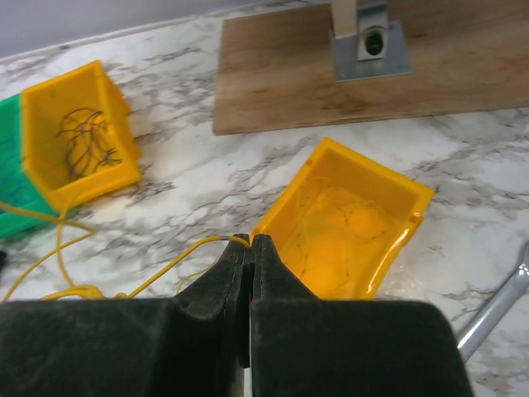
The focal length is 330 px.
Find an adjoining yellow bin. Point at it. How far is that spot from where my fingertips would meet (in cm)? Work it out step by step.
Where the fingertips would meet: at (253, 243), depth: about 14.9 cm
Adjoining yellow bin: at (339, 225), depth: about 37.3 cm
Ahead = object depth - fingertip depth = 37.3 - 14.9 = 22.4 cm
Right of the fingertips: about 8.9 cm
Down from the fingertips: about 0.9 cm
Straight-line distance = sqrt(ahead^2 + right^2 + down^2) = sqrt(22.4^2 + 8.9^2 + 0.9^2) = 24.1 cm
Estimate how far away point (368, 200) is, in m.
0.373
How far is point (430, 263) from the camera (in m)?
0.343
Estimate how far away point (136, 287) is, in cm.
39.2
